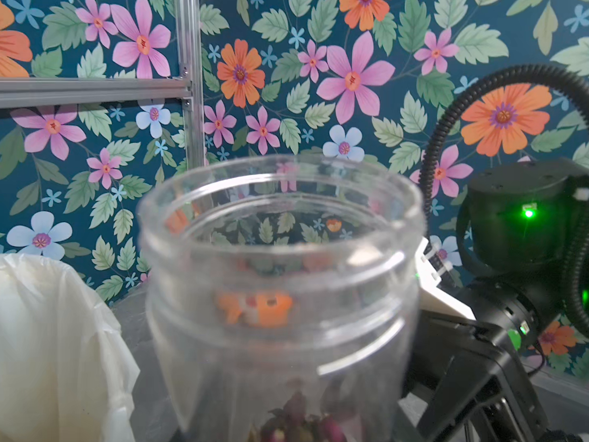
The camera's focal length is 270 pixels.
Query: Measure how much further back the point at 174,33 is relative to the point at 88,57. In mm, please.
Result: Approximately 129 mm.
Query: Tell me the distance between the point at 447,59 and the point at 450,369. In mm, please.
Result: Around 485 mm, point to point.
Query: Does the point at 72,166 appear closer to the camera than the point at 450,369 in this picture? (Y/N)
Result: N.
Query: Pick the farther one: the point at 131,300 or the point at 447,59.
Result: The point at 131,300 is further away.
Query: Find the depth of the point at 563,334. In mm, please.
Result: About 548 mm from the camera.
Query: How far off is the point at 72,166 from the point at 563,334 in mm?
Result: That's roughly 1002 mm.
